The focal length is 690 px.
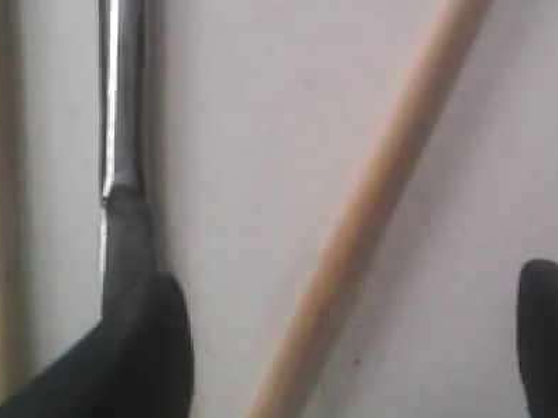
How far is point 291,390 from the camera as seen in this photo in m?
0.159

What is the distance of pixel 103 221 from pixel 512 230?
91mm

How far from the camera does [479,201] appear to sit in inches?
5.80

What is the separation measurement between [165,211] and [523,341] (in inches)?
3.53

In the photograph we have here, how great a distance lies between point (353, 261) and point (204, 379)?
4.4cm

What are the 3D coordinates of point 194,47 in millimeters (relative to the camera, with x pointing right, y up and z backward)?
(-19, 37, -158)

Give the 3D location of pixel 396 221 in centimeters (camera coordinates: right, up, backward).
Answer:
(2.6, -0.3, -15.1)

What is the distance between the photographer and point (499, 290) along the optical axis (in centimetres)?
14.8

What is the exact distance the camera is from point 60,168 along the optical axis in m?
0.167

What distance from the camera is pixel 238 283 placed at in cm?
15.9

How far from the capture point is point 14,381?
0.564 ft

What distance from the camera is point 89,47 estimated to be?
163 millimetres

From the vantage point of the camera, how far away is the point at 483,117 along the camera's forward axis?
0.146 meters

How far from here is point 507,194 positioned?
14.6 cm

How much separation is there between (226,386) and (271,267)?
2.9cm

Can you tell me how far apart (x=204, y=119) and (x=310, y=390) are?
0.065m

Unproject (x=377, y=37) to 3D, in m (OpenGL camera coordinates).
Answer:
(0.022, 0.038, -0.149)

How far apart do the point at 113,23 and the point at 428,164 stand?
3.04 inches
